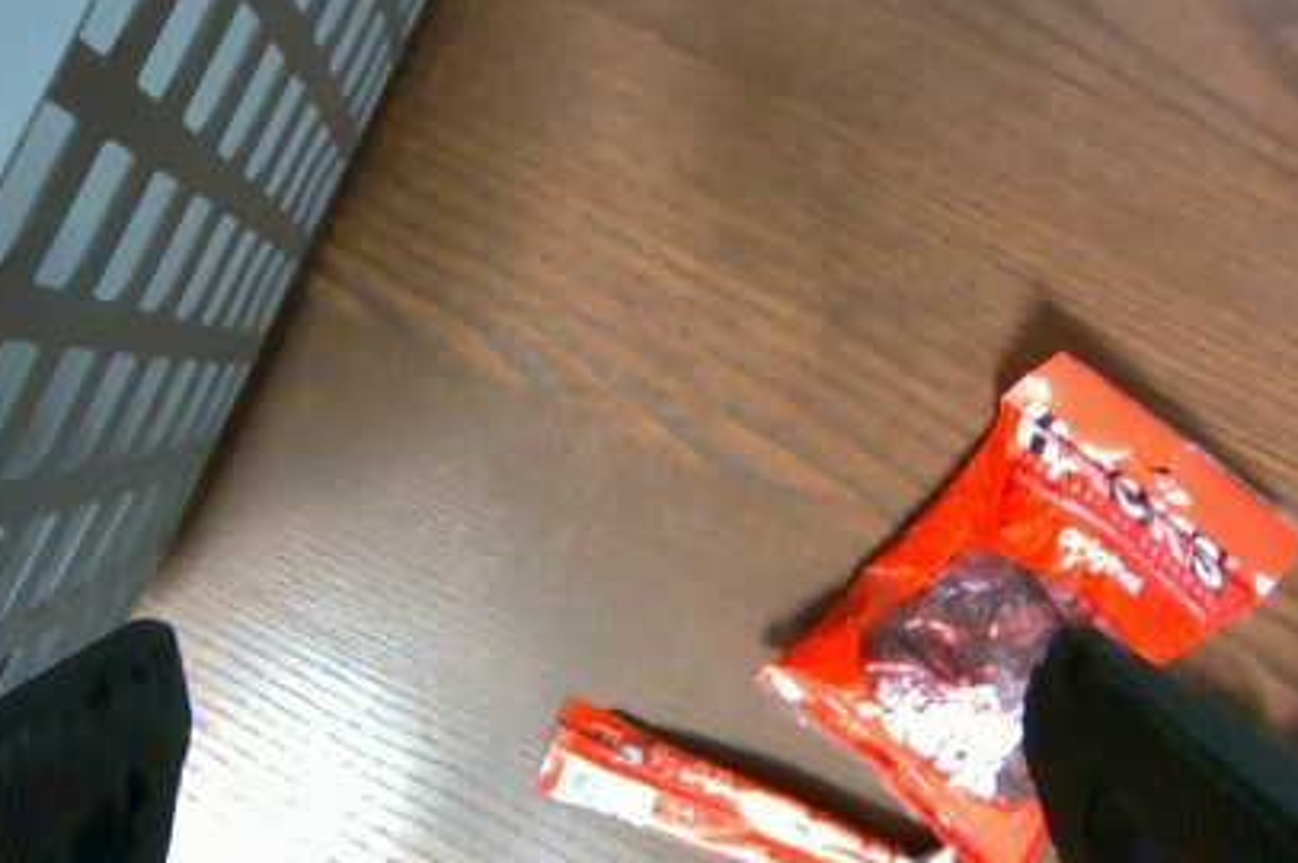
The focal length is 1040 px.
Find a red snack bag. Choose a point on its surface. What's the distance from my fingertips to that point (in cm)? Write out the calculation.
Where the fingertips would meet: pixel (589, 681), depth ≈ 9.5 cm
Red snack bag: pixel (1091, 525), depth ≈ 34.7 cm
Forward = object depth − fingertip depth = 34.7 − 9.5 = 25.2 cm
Right of the fingertips ≈ 16.6 cm
Down from the fingertips ≈ 3.7 cm
Straight-line distance = √(forward² + right² + down²) = √(25.2² + 16.6² + 3.7²) = 30.4 cm
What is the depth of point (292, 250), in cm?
32.1
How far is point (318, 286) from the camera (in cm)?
38.3
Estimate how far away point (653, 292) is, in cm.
38.6
